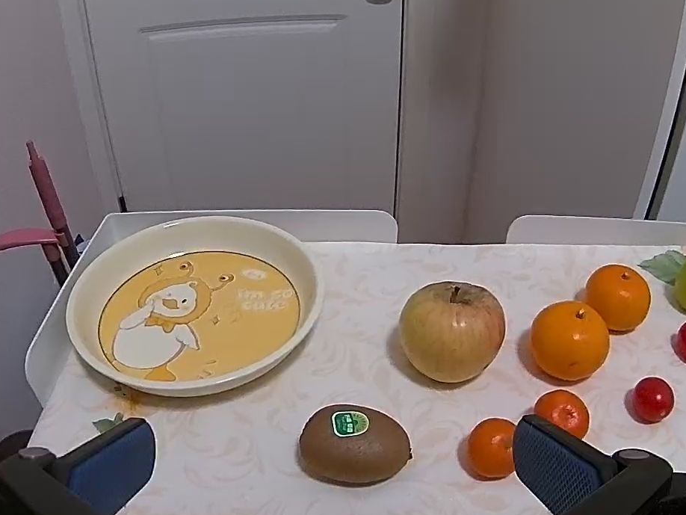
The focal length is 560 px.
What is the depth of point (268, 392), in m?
0.381
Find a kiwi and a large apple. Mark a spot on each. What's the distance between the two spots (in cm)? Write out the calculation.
Kiwi: at (347, 443), depth ≈ 31.0 cm
Large apple: at (451, 325), depth ≈ 35.0 cm
Difference in the image plane ≈ 9.3 cm
Depth difference = 35.0 - 31.0 = 4.0 cm
Straight-line distance = √(difference in the image plane² + depth difference²) = √(9.3² + 4.0²) = 10.1 cm
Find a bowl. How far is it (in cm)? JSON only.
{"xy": [198, 305], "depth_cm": 44.0}
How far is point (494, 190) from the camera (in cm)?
118.1
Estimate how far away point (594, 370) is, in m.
0.369
